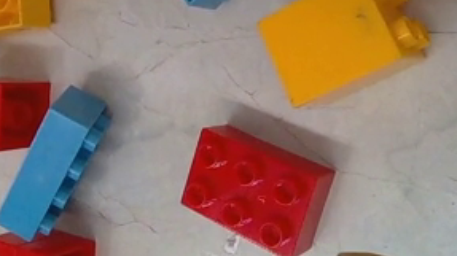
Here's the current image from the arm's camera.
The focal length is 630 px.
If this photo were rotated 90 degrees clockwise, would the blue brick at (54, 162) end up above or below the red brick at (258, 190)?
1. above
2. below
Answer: 1
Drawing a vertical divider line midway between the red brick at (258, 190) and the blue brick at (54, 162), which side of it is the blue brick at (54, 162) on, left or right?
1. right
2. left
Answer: 2
